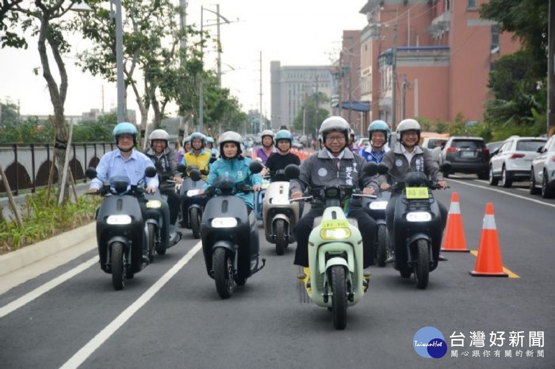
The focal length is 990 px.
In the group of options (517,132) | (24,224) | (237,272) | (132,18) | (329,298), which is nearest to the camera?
(329,298)

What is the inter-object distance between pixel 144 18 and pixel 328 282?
1135 inches

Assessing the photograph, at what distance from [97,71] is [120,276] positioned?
24.3 m

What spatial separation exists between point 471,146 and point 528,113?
36.3 ft

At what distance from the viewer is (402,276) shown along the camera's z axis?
11.5 meters

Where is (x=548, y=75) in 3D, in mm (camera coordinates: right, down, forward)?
(10123, -4073, 36938)

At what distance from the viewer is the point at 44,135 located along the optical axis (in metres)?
38.2

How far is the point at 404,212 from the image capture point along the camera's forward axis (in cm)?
1062

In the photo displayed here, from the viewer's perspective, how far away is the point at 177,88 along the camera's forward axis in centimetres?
4003

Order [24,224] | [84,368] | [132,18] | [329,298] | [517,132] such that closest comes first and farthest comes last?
[84,368] < [329,298] < [24,224] < [132,18] < [517,132]

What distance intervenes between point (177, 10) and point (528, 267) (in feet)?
91.2

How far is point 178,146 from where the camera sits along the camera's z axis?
3722cm

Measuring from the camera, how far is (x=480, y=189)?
106 feet

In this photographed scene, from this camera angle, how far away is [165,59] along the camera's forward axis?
3869 cm

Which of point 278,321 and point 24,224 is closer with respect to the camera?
point 278,321

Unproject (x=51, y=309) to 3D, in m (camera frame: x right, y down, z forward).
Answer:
(-2.21, 1.22, 9.70)

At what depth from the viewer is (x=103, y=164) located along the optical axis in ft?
38.7

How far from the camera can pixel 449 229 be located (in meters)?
14.6

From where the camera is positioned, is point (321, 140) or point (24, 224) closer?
point (321, 140)

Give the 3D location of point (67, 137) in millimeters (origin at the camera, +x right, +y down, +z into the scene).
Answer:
(-4245, -945, 20031)

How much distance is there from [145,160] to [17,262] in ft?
8.13

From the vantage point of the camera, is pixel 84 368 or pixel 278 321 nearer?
pixel 84 368

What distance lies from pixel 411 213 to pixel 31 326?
4146 mm
